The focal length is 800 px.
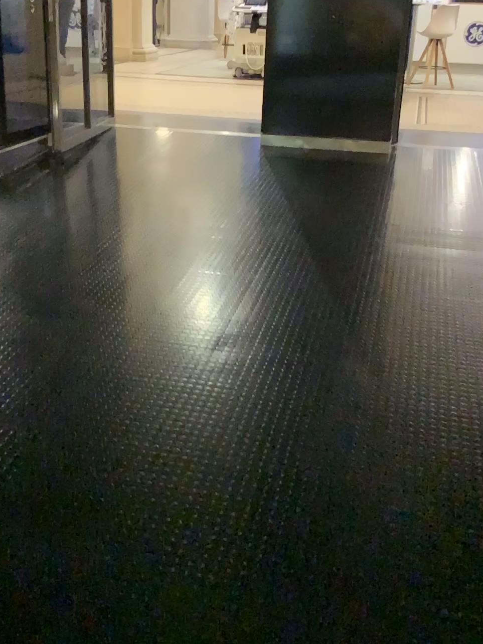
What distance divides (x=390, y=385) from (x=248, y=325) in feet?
2.24

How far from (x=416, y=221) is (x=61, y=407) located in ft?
8.33

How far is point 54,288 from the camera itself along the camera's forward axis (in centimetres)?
359

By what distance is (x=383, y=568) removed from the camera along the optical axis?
209cm

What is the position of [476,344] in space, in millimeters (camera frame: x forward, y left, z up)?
(3201, -936, -88)

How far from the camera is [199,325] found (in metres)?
3.30

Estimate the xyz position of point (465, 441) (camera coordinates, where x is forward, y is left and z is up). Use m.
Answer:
(2.62, -0.72, -0.38)

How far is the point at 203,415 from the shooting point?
2.72 metres

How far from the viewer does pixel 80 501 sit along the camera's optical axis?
2299mm

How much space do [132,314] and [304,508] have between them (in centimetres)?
137

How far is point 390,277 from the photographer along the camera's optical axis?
3.77 meters

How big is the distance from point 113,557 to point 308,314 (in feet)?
5.17

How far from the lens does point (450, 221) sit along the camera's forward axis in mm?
4504

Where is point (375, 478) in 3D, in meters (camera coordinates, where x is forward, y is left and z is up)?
(2.43, -0.40, -0.47)

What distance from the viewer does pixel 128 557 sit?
210 centimetres

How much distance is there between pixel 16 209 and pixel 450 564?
328cm

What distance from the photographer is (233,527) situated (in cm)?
223
